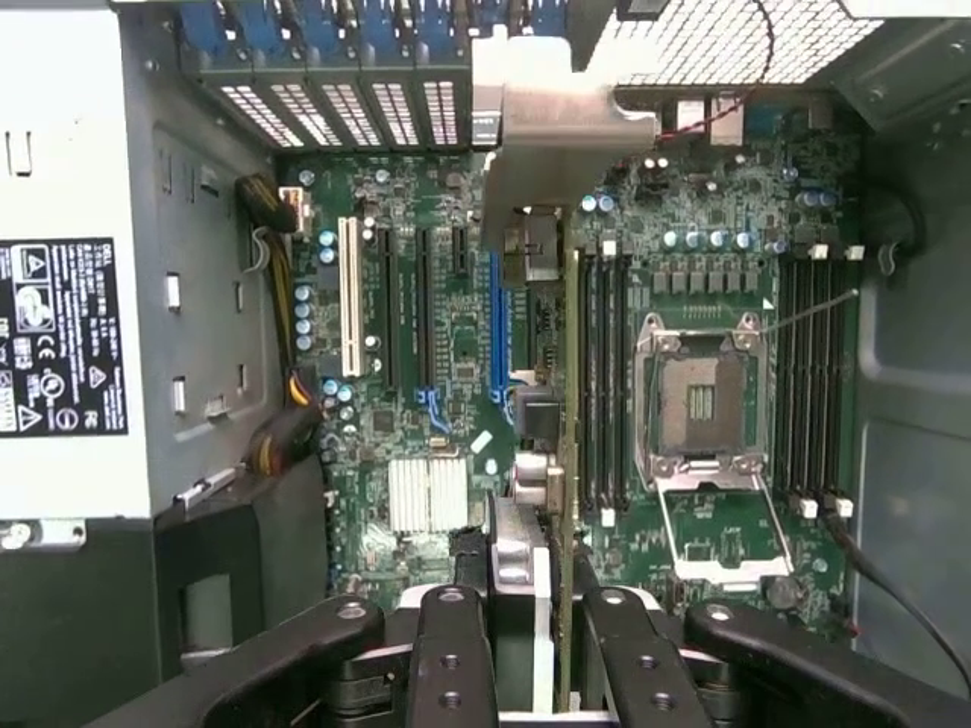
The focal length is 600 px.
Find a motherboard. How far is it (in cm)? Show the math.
Position in the image: (709, 310)
Opposite edges: (316, 373), (853, 373)
Size in the image = 853 - 316 = 537 px
True size ≈ 30.9 cm
Depth = focal length × true size / size in the image = 600 × 30.9 / 537 = 34.5 cm
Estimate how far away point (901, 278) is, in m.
0.311
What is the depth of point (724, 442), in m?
0.344
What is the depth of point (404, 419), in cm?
34.2
